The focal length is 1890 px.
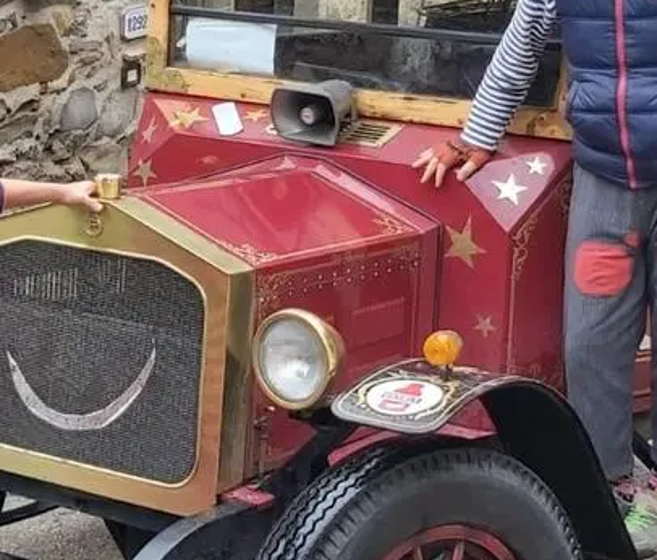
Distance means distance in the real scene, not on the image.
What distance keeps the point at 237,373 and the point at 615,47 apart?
1.18 metres

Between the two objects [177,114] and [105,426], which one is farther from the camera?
[177,114]

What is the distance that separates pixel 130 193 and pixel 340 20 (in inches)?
34.9

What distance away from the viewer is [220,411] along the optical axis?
3.84 m

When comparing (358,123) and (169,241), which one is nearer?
(169,241)

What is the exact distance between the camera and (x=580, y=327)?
441 cm

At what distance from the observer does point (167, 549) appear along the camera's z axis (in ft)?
11.9

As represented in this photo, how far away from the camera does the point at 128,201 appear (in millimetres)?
3948

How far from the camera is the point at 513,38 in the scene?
433 centimetres

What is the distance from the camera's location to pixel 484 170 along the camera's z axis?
4406 millimetres

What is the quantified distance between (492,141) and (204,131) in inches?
31.2

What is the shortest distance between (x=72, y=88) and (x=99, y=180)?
12.3 ft

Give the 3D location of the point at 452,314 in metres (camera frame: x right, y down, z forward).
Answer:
(0.29, 0.08, 4.39)

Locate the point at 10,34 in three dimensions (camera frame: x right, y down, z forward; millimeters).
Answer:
(-1219, -940, 7245)

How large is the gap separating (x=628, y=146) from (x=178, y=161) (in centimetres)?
118

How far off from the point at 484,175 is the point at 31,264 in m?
1.07

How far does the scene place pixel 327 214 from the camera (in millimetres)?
4242

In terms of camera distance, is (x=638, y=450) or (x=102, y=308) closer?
(x=102, y=308)

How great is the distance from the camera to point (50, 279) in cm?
405

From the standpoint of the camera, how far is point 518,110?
4.44 meters

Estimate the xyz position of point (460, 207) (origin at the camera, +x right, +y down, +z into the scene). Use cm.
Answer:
(30, -17, 437)
